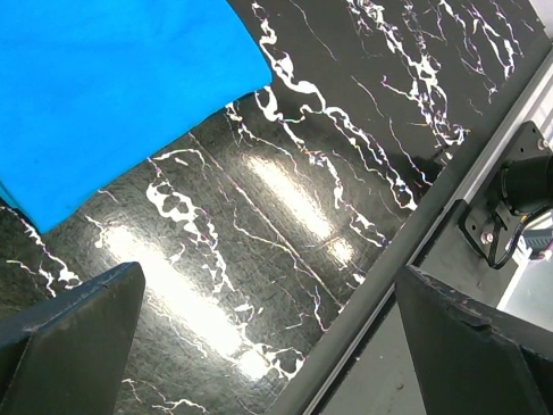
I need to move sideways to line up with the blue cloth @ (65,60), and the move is 14.2 cm left.
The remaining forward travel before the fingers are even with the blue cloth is 19.2 cm.
